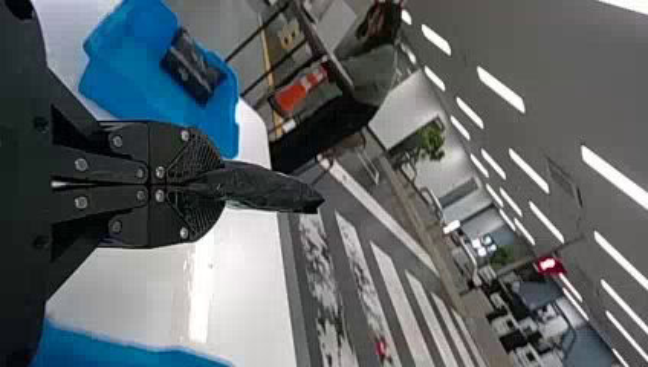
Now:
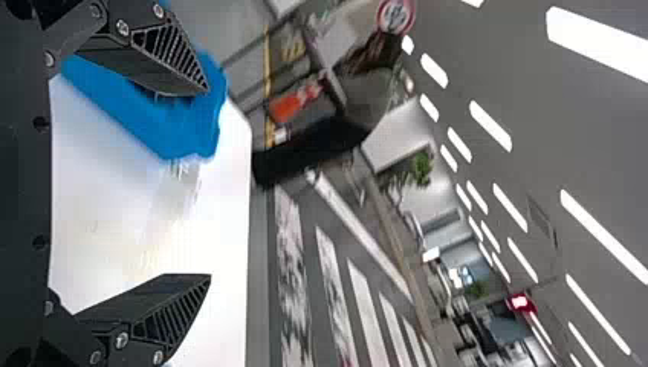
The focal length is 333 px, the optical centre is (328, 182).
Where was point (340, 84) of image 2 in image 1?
[343, 66]
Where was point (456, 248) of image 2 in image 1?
[476, 217]
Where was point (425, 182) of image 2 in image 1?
[439, 155]
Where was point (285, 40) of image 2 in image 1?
[280, 31]
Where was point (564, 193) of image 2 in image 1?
[585, 149]
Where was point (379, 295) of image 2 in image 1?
[405, 272]
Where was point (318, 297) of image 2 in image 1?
[346, 280]
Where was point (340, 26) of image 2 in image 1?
[336, 7]
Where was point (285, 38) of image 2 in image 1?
[280, 29]
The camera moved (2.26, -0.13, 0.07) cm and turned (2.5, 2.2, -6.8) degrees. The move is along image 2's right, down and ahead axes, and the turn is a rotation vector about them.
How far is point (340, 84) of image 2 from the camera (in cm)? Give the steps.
Match in image 1: (343, 66)
Lens distortion: small
Without the rotation = (343, 66) rotated by (-2.5, -2.2, 6.8) degrees = (343, 84)
Parallax in x = 343 - 340 = 3 px, too small to triangulate
Depth ~ 219.9 cm
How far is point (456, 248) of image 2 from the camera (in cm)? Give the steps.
Match in image 1: (476, 217)
Lens distortion: small
Without the rotation = (476, 217) rotated by (-2.5, -2.2, 6.8) degrees = (456, 247)
Parallax in y = 247 - 248 = -1 px, too small to triangulate
Depth ~ 733.5 cm
